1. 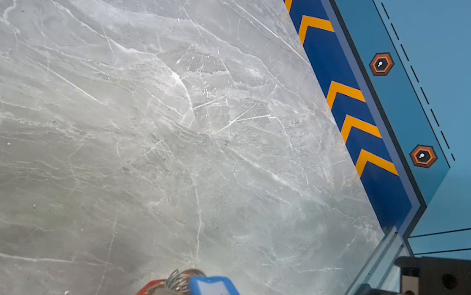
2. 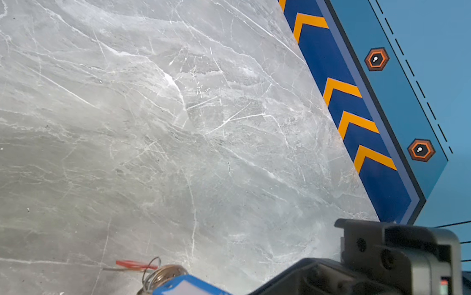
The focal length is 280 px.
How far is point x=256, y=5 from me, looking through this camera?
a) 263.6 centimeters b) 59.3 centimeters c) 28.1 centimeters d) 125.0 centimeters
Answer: b
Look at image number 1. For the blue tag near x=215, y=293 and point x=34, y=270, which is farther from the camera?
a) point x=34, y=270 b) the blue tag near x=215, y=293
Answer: a
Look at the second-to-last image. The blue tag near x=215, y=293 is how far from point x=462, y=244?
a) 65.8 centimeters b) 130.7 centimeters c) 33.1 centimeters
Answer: a
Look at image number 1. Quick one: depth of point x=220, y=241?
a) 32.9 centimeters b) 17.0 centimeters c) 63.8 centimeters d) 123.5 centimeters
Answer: a
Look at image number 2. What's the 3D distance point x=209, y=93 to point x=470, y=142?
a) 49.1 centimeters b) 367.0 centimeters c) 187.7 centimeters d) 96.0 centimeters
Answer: a
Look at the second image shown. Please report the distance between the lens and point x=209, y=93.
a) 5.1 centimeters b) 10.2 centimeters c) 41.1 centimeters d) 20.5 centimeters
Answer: c
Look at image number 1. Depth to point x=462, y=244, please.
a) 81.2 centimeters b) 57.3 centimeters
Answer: b
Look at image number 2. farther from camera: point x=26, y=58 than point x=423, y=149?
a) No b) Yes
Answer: a
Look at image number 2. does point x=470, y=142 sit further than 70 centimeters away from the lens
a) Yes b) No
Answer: b
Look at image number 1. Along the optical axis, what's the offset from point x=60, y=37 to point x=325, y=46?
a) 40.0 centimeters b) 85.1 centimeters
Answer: a
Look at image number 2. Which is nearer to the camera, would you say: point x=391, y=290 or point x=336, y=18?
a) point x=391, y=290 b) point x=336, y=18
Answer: a
